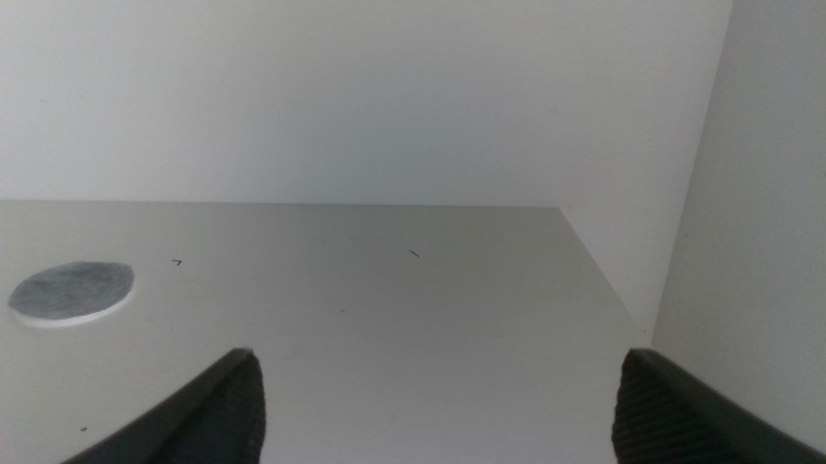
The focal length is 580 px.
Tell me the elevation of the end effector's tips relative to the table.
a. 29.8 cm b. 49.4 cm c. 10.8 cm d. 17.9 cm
d
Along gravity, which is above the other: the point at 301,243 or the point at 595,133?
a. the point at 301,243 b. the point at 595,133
b
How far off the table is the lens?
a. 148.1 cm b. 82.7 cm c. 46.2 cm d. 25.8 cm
d
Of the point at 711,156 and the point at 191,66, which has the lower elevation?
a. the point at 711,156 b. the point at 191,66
a
